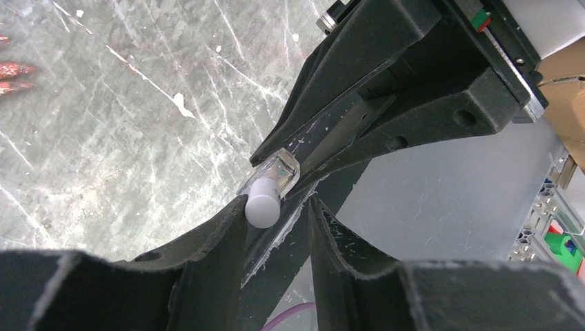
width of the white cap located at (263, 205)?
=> To grasp the white cap located at (263, 205), the gripper must open about 0.5 inches.
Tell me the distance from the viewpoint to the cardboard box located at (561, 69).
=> From the viewpoint of this photo, the cardboard box located at (561, 69) is 22.0 inches away.
